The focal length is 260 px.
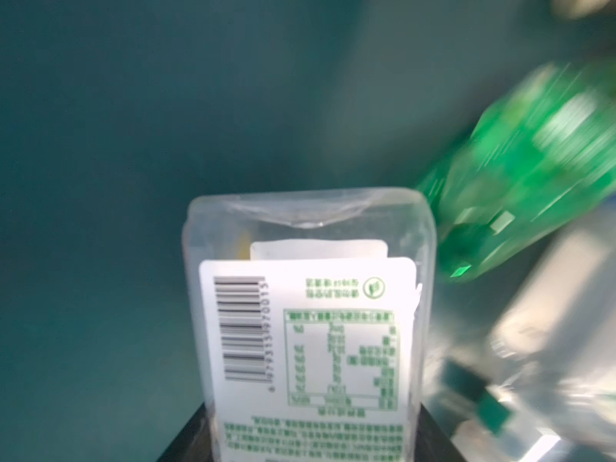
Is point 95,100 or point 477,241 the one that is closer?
point 477,241

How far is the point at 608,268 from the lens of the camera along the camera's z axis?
0.528ft

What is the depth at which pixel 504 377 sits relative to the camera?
162 millimetres

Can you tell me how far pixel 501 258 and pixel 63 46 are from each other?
0.839ft

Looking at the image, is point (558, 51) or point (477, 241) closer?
point (477, 241)

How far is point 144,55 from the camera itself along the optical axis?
0.15 meters

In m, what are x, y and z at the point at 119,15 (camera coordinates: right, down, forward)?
(-0.107, -0.113, 0.153)

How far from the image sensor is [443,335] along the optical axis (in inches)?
6.39

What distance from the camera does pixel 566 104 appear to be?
0.12m

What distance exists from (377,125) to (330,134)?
28 millimetres

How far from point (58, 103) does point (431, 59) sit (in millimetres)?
218

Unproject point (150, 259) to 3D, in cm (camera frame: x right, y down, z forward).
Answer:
(-9.7, 1.7, 15.6)

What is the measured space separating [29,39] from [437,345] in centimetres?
29.5

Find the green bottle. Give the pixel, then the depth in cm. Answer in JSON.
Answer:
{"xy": [546, 168], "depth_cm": 12.0}

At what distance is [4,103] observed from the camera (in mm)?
153

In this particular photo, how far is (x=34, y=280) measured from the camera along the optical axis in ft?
0.51

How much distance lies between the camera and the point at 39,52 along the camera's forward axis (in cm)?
15.2
